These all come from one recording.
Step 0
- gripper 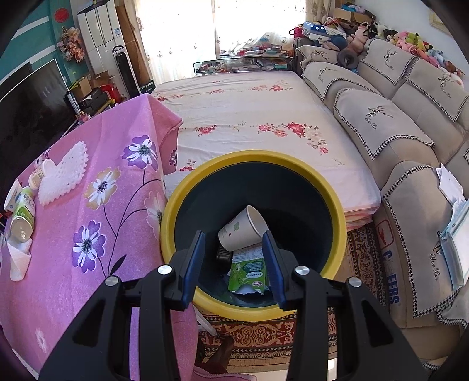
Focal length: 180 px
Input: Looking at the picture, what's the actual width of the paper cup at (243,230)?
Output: 64 millimetres
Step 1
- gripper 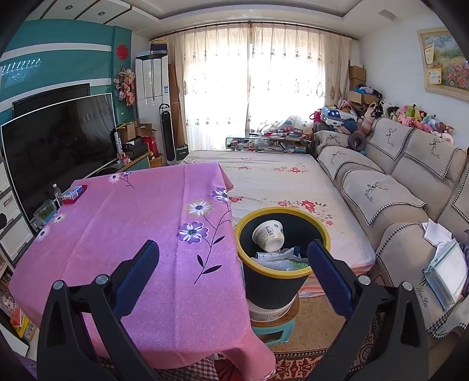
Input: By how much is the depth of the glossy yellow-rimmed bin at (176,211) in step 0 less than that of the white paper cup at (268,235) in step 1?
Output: 233 millimetres
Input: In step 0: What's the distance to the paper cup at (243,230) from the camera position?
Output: 327 millimetres
